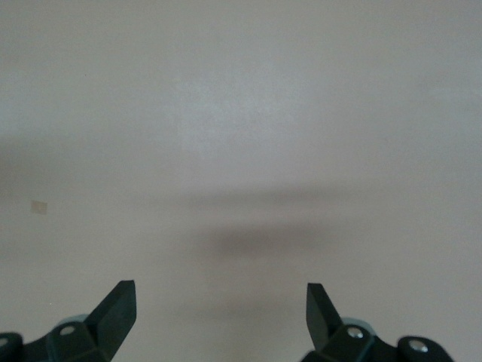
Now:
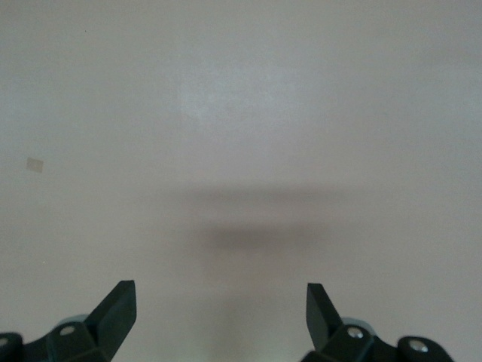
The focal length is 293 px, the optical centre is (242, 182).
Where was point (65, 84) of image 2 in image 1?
[66, 126]
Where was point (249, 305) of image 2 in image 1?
[260, 337]
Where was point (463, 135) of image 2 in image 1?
[464, 156]
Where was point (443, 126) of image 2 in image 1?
[444, 148]
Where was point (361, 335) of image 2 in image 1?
on the gripper
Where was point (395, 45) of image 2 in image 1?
[390, 72]
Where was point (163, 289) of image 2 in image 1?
[172, 325]
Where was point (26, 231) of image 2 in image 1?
[32, 274]
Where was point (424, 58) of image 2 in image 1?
[419, 83]
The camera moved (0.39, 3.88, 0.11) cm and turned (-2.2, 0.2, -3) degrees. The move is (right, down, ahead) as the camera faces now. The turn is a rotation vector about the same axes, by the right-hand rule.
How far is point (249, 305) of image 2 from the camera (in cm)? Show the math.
In image 1: (260, 337)
Lens distortion: small
Corrected for the turn = (260, 337) rotated by (2.2, -0.2, 3) degrees = (251, 324)
Shift in y = 324 − 305 = 19 px
Pixels from centre = 324 − 182 = 142 px
Depth = (focal length × move down − pixels from centre × move ahead) / shift = (293 × 3.88 − 142 × 0.11) / 19 = (1136.84 − 15.62) / 19 = 1121.22 / 19 = 59.0 cm
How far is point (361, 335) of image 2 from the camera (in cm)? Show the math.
In image 1: it moves with the camera, so can't triangulate
Depth ≈ 10.1 cm
